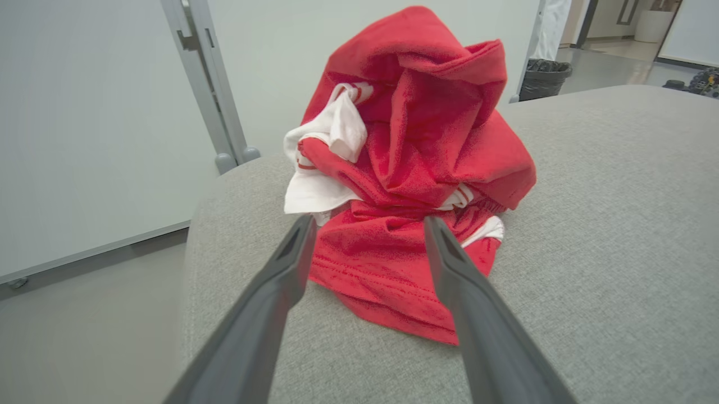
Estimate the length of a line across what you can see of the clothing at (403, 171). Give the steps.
Actual span ≈ 16.4 cm
Edge pixels: (341, 300), (465, 46)
Apparent span = sqrt((465 - 341)^2 + (300 - 46)^2) = 283 px
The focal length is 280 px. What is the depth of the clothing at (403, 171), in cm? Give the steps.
Distance from the camera = focal length * actual span / apparent span = 280 * 16.4 / 283 = 16.2 cm
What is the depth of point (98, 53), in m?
0.480
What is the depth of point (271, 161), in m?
0.378
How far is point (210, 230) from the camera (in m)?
0.289
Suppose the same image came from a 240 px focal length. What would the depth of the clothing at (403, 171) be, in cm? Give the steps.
Distance from the camera = focal length * actual span / apparent span = 240 * 16.4 / 283 = 13.9 cm
